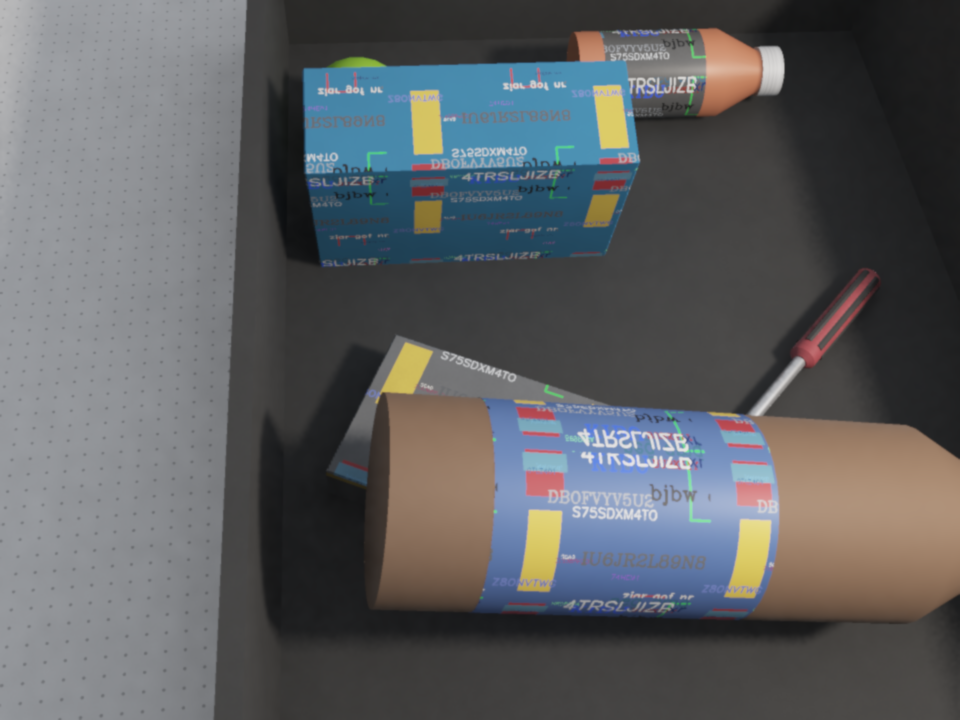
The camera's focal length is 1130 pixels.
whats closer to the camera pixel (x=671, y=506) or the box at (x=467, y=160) The nearer one is pixel (x=671, y=506).
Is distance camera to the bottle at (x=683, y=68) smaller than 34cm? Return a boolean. False
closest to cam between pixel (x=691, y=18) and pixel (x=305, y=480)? The nearer one is pixel (x=305, y=480).
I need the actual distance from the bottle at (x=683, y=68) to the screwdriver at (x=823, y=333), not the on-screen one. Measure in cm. Around 18.5cm.
